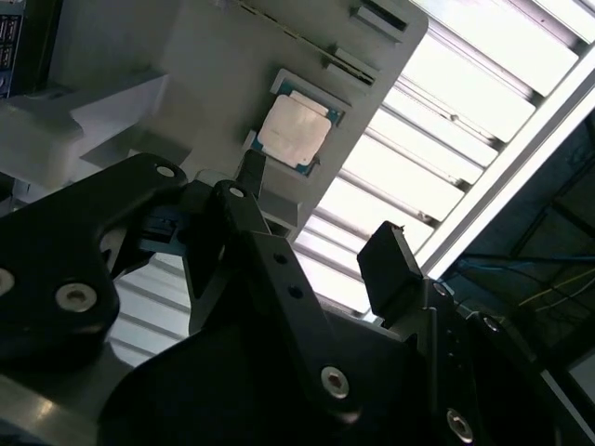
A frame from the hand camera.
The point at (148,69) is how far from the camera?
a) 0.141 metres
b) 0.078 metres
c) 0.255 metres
c

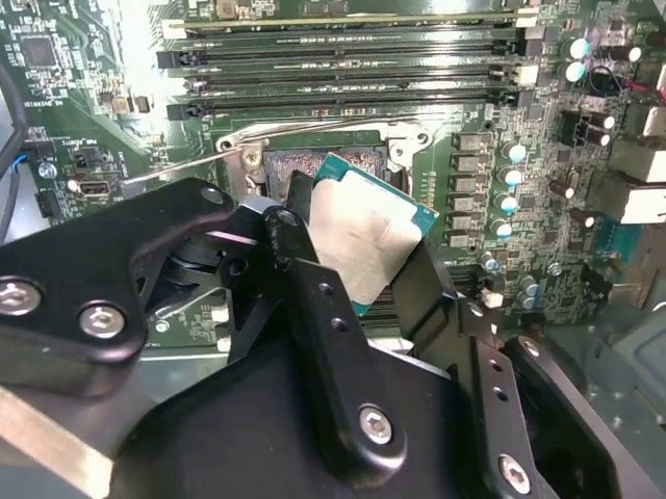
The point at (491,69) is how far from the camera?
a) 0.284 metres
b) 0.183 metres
b

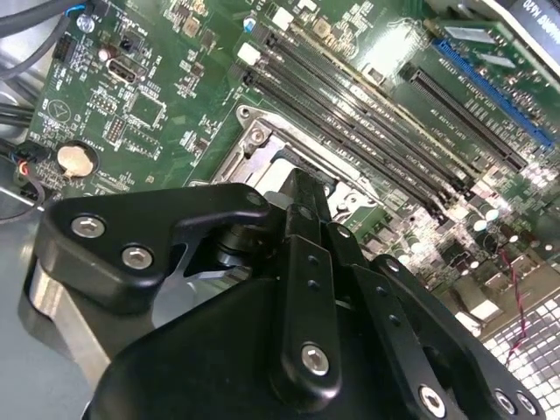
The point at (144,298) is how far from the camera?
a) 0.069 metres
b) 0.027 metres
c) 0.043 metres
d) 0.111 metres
a

